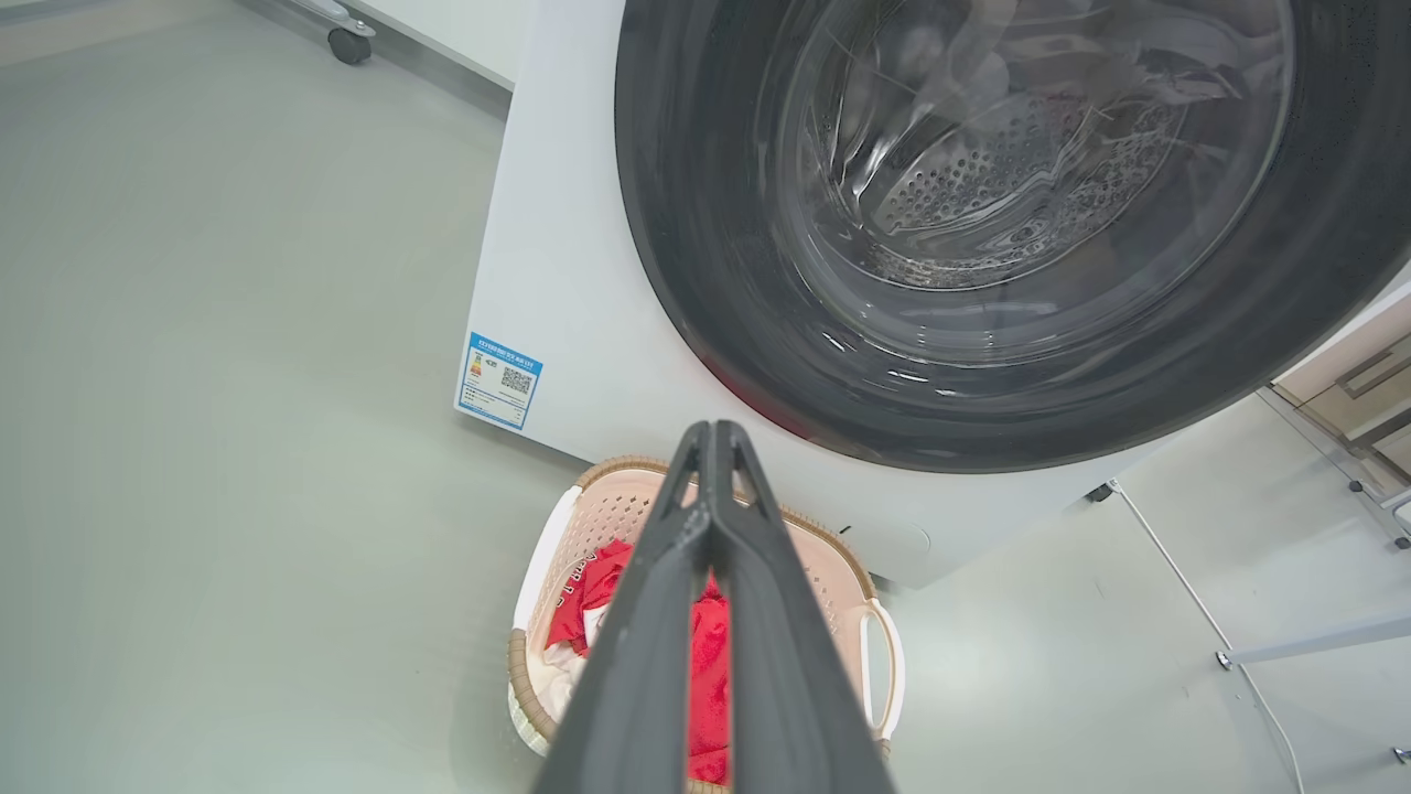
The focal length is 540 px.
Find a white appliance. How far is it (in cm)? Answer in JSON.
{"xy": [585, 376], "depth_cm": 50.5}
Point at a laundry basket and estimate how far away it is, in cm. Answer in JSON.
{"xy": [600, 514], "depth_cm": 48.5}
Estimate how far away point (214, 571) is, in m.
0.40
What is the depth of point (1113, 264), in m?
0.39
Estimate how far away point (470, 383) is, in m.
0.54
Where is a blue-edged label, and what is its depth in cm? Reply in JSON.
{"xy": [497, 378], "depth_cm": 52.6}
